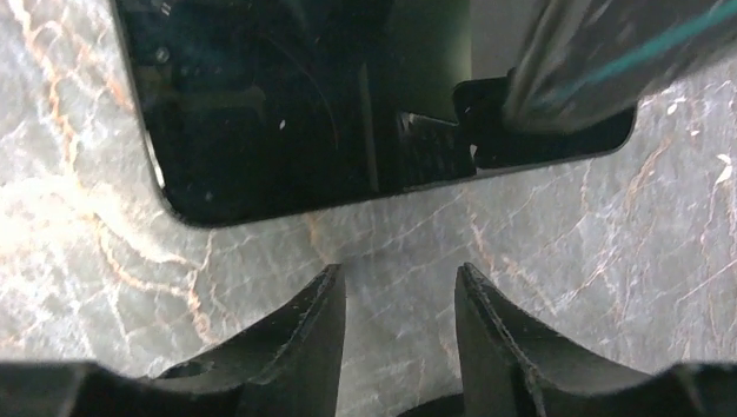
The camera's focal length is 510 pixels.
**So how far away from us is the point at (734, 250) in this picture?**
Looks like 0.204 metres.

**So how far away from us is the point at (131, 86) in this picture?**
Looks like 0.121 metres.

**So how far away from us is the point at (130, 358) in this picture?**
Looks like 0.144 metres.

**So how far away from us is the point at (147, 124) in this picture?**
Looks like 0.122 metres.

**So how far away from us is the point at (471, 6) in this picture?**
Looks like 0.141 metres.

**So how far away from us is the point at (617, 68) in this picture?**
Looks like 0.067 metres.

